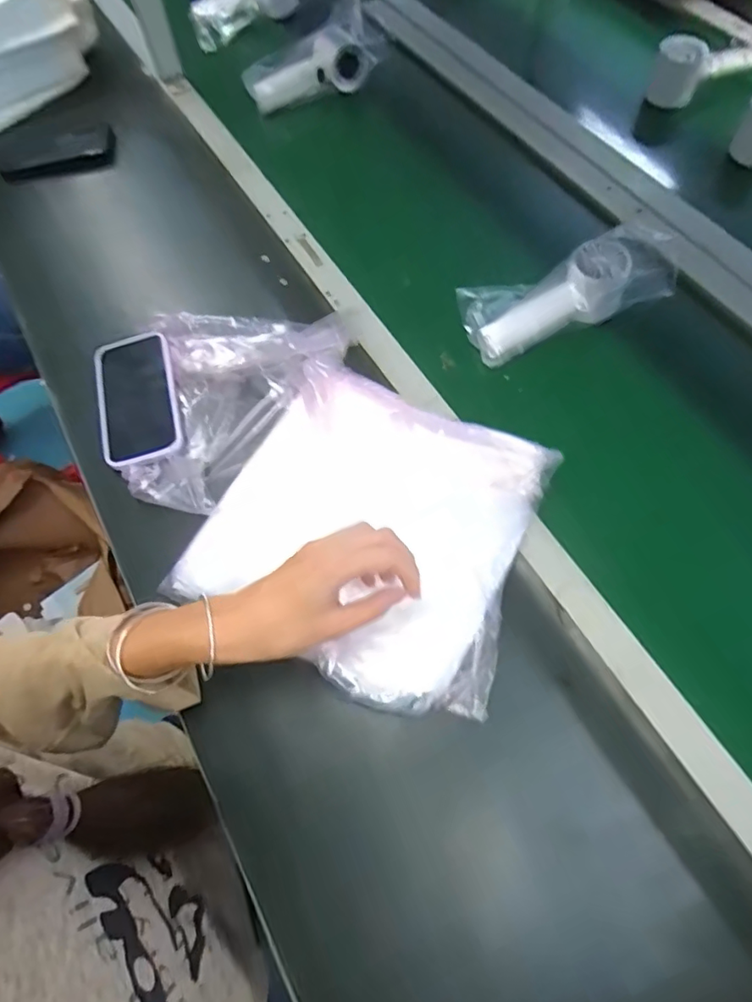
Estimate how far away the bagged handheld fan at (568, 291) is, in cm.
55.7
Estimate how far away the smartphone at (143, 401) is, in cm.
55.4
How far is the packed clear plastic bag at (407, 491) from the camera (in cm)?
47.1
